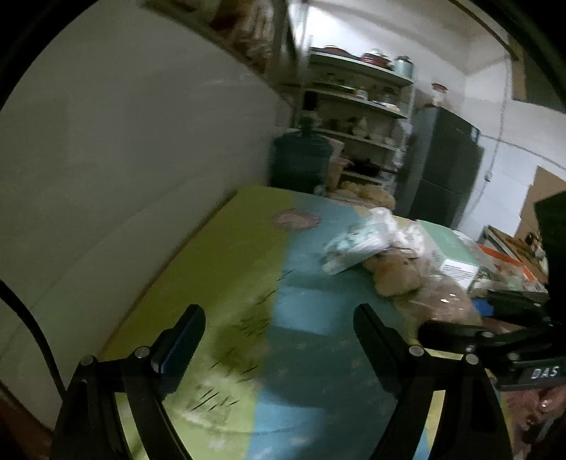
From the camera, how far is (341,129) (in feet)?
5.615

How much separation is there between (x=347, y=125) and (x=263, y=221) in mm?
1841

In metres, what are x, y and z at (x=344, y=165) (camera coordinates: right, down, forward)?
(0.417, -0.534, 1.309)

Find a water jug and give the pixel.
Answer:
(301, 159)

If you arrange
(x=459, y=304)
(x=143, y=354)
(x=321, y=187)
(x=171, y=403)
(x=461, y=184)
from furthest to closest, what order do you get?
1. (x=461, y=184)
2. (x=321, y=187)
3. (x=459, y=304)
4. (x=171, y=403)
5. (x=143, y=354)

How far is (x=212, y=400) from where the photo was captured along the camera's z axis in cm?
10.7

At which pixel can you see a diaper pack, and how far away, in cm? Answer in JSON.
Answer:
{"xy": [353, 243], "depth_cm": 20.1}

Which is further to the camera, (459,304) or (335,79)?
(335,79)

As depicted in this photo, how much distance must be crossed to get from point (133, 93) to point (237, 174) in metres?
0.340

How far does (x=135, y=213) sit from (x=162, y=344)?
0.128 metres

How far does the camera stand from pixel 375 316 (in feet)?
0.317

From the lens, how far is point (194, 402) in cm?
10.3

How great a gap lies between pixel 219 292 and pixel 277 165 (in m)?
0.843

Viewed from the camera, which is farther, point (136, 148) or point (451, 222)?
point (451, 222)

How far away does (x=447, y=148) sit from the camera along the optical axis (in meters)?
1.345

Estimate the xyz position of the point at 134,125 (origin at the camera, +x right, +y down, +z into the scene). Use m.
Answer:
(-0.114, -0.094, 0.120)

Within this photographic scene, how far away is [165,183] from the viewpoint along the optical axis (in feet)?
0.619

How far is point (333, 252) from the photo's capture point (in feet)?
0.718

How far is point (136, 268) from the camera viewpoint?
16.2 centimetres
